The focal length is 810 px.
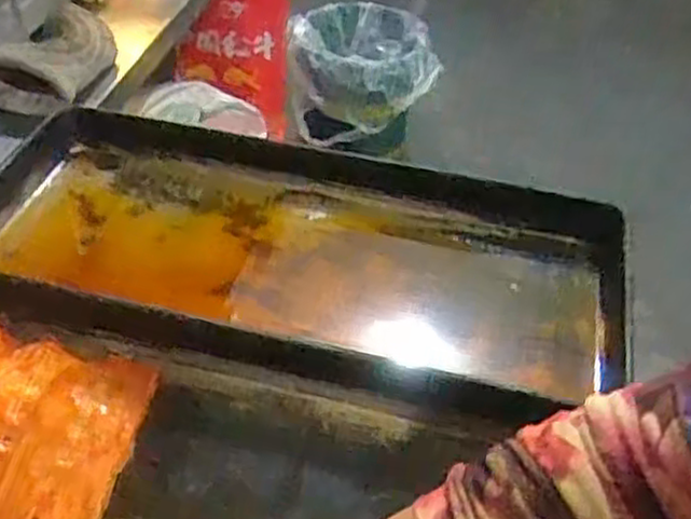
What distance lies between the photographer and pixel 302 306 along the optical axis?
2.379 ft

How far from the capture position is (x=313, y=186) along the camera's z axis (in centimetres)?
85.1

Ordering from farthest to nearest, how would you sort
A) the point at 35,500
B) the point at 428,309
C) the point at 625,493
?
the point at 428,309 > the point at 35,500 > the point at 625,493

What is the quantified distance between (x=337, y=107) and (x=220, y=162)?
3.624 ft

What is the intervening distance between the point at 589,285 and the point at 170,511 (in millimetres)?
445

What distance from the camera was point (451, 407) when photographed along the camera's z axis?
56.7 centimetres

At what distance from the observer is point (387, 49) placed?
1.956m

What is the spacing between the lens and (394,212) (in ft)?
2.735

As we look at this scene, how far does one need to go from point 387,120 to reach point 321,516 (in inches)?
60.59

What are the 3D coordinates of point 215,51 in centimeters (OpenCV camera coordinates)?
(-27.5, -43.9, 170.6)

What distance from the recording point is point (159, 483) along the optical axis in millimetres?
540

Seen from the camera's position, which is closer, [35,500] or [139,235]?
[35,500]

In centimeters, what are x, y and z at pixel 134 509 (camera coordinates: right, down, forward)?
(-13.8, 16.3, 52.6)

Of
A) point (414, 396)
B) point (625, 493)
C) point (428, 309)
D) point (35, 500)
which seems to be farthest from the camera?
point (428, 309)

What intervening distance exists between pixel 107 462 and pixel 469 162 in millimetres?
1795

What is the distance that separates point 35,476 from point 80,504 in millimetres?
40

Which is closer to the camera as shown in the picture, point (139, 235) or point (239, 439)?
point (239, 439)

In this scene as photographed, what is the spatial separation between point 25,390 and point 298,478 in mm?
207

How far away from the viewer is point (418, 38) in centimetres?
197.3

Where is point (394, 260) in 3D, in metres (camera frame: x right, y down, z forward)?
(0.048, 0.001, 0.806)

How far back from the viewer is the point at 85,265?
73.7 cm

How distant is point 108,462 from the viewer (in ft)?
1.782

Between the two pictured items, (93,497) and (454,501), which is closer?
(454,501)
